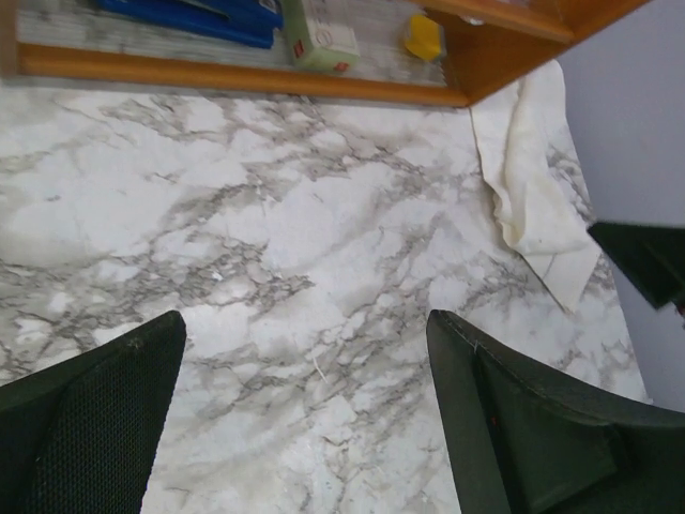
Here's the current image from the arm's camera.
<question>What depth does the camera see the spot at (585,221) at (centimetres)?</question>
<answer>73.6</answer>
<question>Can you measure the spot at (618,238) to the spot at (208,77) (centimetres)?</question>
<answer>34.2</answer>
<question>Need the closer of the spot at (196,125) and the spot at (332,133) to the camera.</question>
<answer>spot at (196,125)</answer>
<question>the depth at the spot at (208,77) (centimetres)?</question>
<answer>37.6</answer>
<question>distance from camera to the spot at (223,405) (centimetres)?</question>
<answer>35.0</answer>
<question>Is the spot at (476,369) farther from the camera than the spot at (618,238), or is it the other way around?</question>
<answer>spot at (618,238)</answer>
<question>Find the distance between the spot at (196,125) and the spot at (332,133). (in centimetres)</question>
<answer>14.2</answer>
